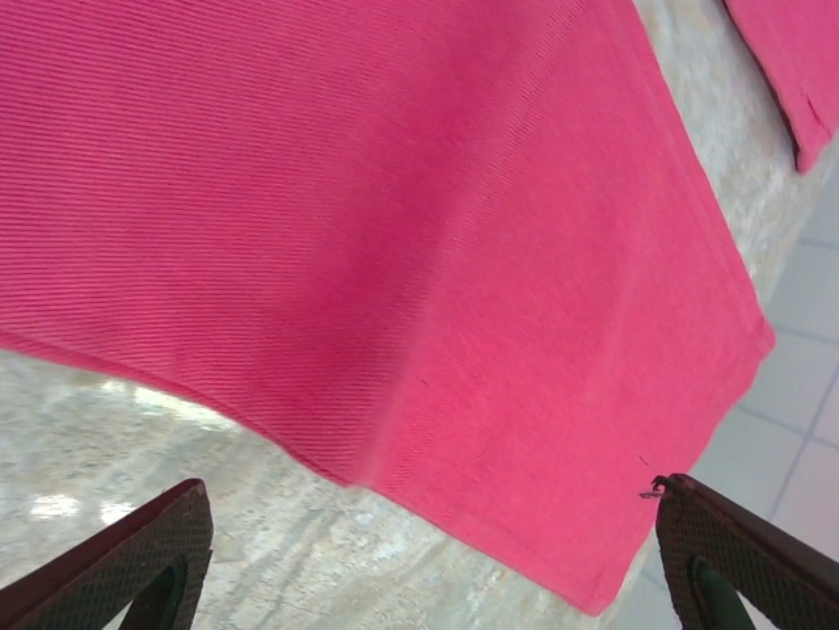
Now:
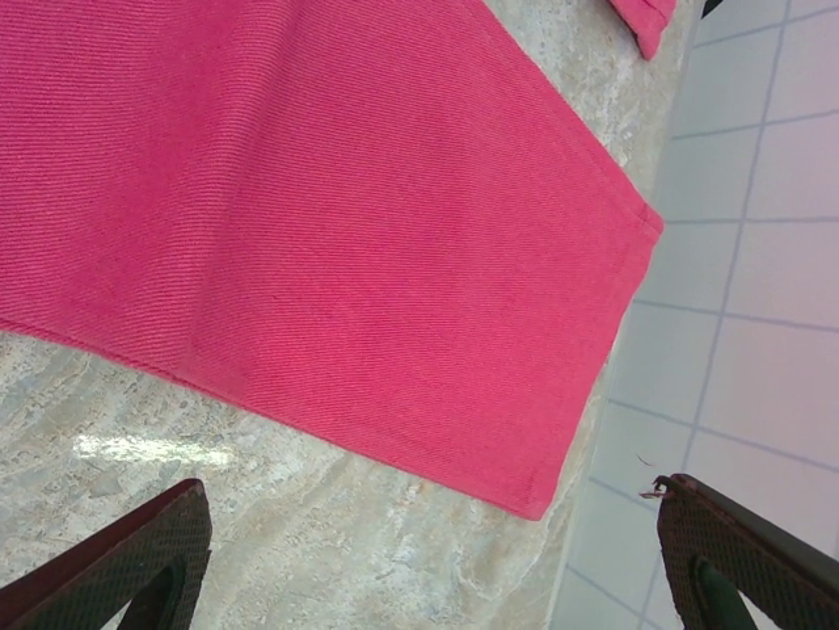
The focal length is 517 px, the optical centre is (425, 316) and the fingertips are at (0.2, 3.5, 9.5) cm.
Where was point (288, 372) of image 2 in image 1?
[419, 457]
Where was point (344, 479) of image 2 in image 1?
[438, 562]
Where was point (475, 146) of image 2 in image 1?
[633, 249]
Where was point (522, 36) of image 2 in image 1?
[698, 139]
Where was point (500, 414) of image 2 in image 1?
[587, 510]
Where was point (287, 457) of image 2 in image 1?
[395, 537]
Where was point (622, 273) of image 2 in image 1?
[726, 383]
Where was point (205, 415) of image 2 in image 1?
[333, 491]
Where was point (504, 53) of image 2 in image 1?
[680, 156]
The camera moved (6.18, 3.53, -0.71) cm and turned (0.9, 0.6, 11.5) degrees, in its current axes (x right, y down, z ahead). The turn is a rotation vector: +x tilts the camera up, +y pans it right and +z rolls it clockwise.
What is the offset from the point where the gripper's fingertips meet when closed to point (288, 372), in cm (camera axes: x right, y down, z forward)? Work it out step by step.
Same point in image 1: (419, 457)
Lens distortion: small
With the camera's turn undone = (419, 457) rotated by (-0.9, -0.6, -11.5) degrees = (443, 465)
Disparity in x = 443 - 288 = 155 px
Pixels from centre = 443 - 425 = 18 px
Depth = (focal length * move right - pixels from centre * move ahead) / disparity = (517 * 6.18 - 18 * (-0.71)) / 155 = (3195.06 - (-12.78)) / 155 = 3207.84 / 155 = 20.7 cm
Right of the camera = (x - centre x) * depth / focal length = (288 - 425) * 20.7 / 517 = -5.5 cm
Down from the camera = (y - centre y) * depth / focal length = (372 - 316) * 20.7 / 517 = 2.2 cm
From the fingertips = (right, down, depth) - fingertips = (-5.5, 2.2, 20.7) - (0.2, 3.5, 9.5) = (-5.7, -1.3, 11.2) cm
Would the fingertips close on that exact spot? no
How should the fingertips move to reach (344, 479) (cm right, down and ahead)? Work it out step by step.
Same point in image 1: (438, 562)
Lens distortion: small
With the camera's turn undone = (438, 562) rotated by (-0.9, -0.6, -11.5) degrees = (483, 565)
Disparity in x = 483 - 344 = 139 px
Pixels from centre = 483 - 425 = 58 px
Depth = (focal length * move right - pixels from centre * move ahead) / disparity = (517 * 6.18 - 58 * (-0.71)) / 139 = (3195.06 - (-41.18)) / 139 = 3236.24 / 139 = 23.3 cm
Right of the camera = (x - centre x) * depth / focal length = (344 - 425) * 23.3 / 517 = -3.7 cm
Down from the camera = (y - centre y) * depth / focal length = (479 - 316) * 23.3 / 517 = 7.3 cm
From the fingertips = (right, down, depth) - fingertips = (-3.7, 7.3, 23.3) - (0.2, 3.5, 9.5) = (-3.9, 3.8, 13.8) cm
Would the fingertips close on that exact spot? no
